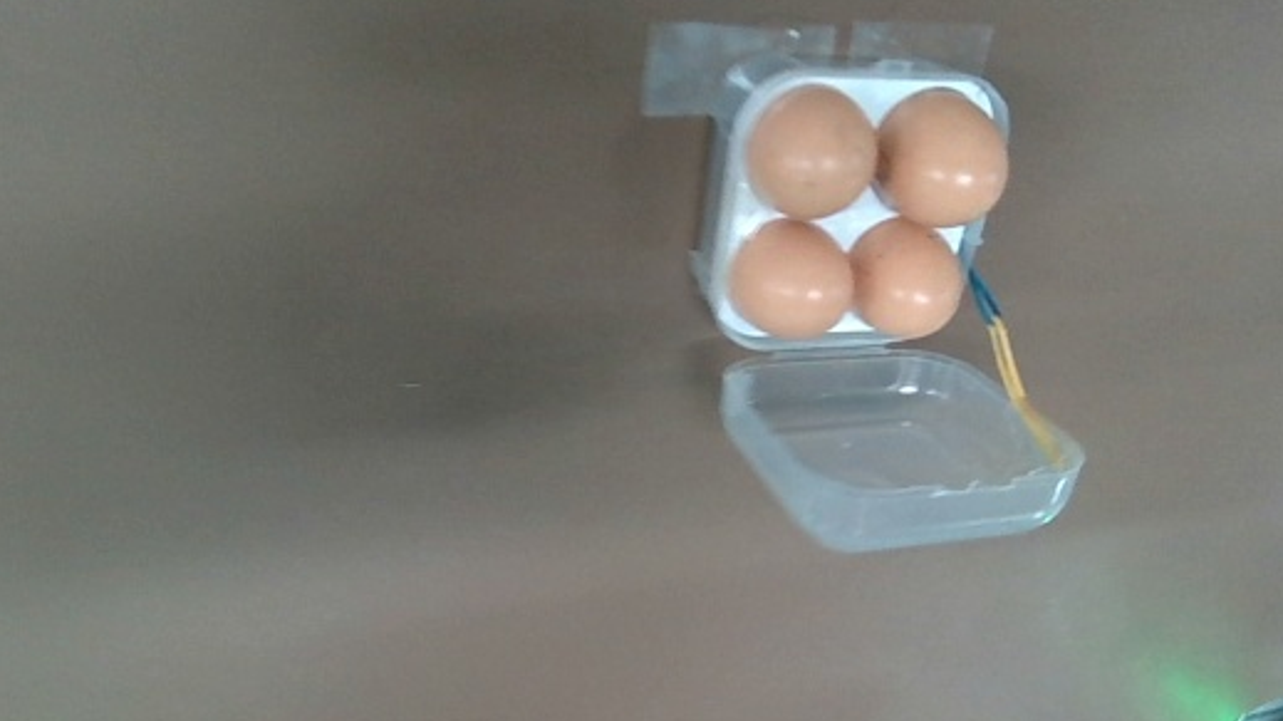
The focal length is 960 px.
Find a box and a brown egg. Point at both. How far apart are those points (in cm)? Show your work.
Box: at (721, 236), depth ≈ 33.9 cm
Brown egg: at (811, 152), depth ≈ 30.9 cm
Offset in the image plane ≈ 3.3 cm
Depth offset = 33.9 − 30.9 = 3.0 cm
Total distance = √(offset in the image plane² + depth offset²) = √(3.3² + 3.0²) = 4.5 cm
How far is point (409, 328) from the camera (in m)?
0.360
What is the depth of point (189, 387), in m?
0.349
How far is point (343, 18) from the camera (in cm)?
29.6
